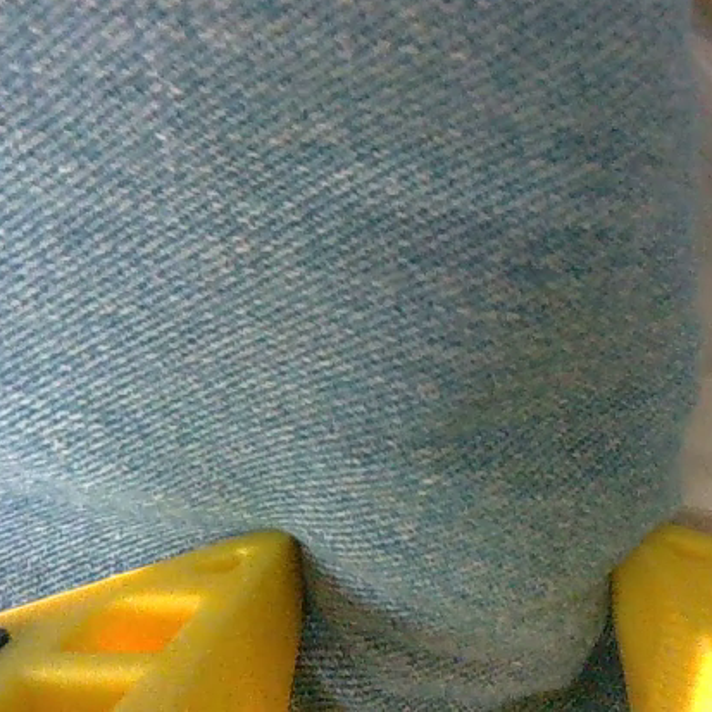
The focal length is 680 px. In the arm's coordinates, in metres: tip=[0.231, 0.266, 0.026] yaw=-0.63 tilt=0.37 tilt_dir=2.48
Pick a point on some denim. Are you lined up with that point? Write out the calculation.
Denim: pixel (295, 187)
Where the gripper would land: (456, 553)
Error right in the picture ≈ -0.011 m
Error up in the picture ≈ 0.055 m
Picture right, in the arm's axes = (cos(yaw), sin(yaw)) = (cos(-0.63), sin(-0.63)) = (0.808, -0.589)
Picture up, in the arm's axes = (-sin(yaw), cos(yaw)) = (0.589, 0.808)
Move = error right × picture right + error up × picture up = -0.011 × (0.808, -0.589) + 0.055 × (0.589, 0.808) = (0.024, 0.051) m
Target = tip + move = (0.231, 0.266) + (0.024, 0.051) = (0.255, 0.317) m
Length of the move = √(0.024² + 0.051²) = 0.056 m
Lined up (within 0.02 m)? 0.056 ≥ 0.02, so no
